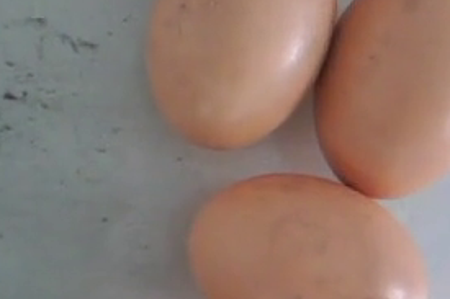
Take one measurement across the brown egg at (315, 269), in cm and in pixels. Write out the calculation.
True size ≈ 5.4 cm
Edges: (193, 269), (426, 269)
Size in pixels = 426 - 193 = 233 px
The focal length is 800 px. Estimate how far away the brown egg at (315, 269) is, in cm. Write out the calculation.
Depth = focal length * true size / size in pixels = 800 * 5.4 / 233 = 18.5 cm
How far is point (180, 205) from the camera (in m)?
0.209
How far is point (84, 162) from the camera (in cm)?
20.4
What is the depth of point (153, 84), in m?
0.185
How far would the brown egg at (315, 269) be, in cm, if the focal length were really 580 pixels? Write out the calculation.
Depth = focal length * true size / size in pixels = 580 * 5.4 / 233 = 13.4 cm
